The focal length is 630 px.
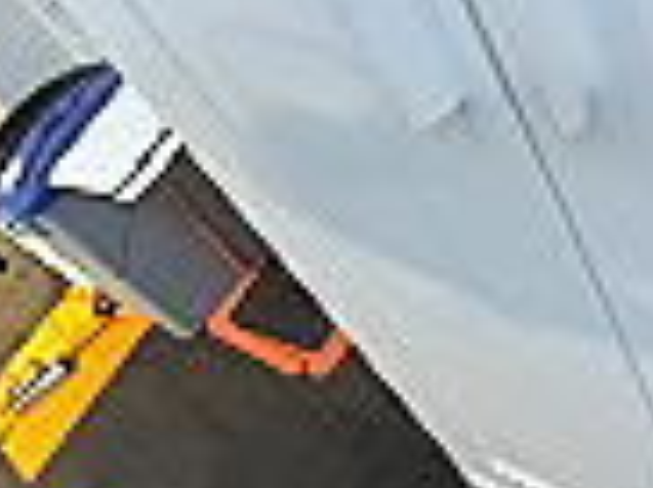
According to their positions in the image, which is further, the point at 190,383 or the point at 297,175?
the point at 190,383

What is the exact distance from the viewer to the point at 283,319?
1.618 m

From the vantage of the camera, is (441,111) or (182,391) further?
(182,391)

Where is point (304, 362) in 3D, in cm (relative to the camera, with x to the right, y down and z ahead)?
(-5.3, 27.8, 146.8)

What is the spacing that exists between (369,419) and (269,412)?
26.0 cm

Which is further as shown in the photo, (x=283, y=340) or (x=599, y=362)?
(x=283, y=340)

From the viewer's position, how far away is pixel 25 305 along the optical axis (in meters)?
2.341

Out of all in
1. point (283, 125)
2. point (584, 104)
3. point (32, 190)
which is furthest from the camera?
point (32, 190)

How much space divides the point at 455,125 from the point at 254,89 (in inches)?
6.78

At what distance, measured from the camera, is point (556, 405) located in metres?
0.655

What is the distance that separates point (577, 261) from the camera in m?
0.428

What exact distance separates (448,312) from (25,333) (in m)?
2.025

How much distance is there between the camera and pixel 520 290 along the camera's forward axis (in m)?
0.504

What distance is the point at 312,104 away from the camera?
457mm

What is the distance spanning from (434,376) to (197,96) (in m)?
0.460

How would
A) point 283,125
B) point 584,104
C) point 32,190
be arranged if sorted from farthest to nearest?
point 32,190, point 283,125, point 584,104

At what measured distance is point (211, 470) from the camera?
142.7cm

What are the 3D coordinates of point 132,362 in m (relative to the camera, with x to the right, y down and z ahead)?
(-0.579, 0.355, 1.813)

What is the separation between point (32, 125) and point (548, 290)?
1511 millimetres

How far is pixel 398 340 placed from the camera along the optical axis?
769 millimetres

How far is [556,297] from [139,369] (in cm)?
151.6

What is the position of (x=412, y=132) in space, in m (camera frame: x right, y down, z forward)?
(0.054, -0.072, 0.416)

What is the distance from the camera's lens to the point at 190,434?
1.530m
